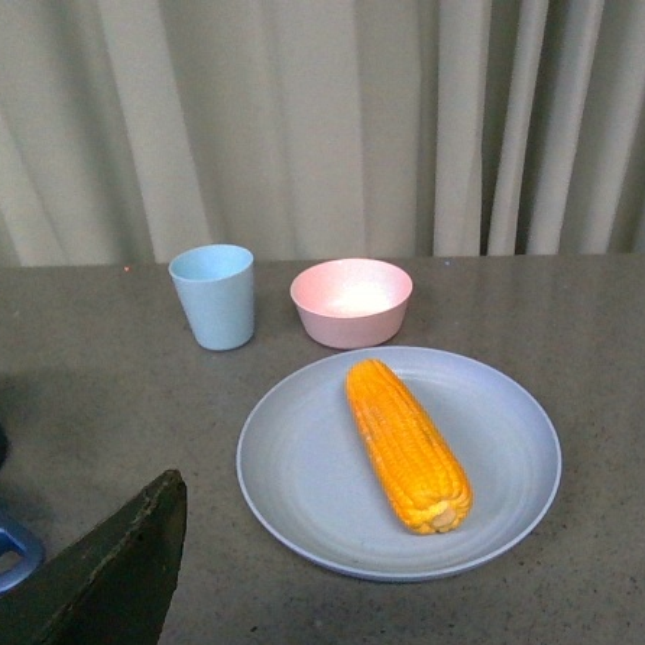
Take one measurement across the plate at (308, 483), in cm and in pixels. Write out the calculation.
Physical size ≈ 21.5 cm
Edge pixels: (237, 464), (560, 464)
Apparent size = 560 − 237 = 323 px
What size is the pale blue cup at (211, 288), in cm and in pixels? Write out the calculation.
Physical size ≈ 10.2 cm
Edge pixels: (210, 245), (214, 349)
Apparent size = √((214 − 210)² + (349 − 245)²) = 104 px
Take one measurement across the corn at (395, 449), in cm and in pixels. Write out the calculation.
Physical size ≈ 4.8 cm
Edge pixels: (372, 462), (437, 429)
Apparent size = √((437 − 372)² + (462 − 429)²) = 73 px
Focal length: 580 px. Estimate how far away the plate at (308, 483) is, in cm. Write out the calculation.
Depth = focal length × physical size / apparent size = 580 × 21.5 / 323 = 38.6 cm
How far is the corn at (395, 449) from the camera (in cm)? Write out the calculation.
Depth = focal length × physical size / apparent size = 580 × 4.8 / 73 = 38.1 cm
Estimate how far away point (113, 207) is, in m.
0.71
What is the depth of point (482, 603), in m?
0.33
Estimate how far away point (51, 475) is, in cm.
41.8
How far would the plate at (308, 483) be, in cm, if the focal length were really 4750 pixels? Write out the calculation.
Depth = focal length × physical size / apparent size = 4750 × 21.5 / 323 = 316.2 cm
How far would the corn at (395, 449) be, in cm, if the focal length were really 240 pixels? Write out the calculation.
Depth = focal length × physical size / apparent size = 240 × 4.8 / 73 = 15.8 cm
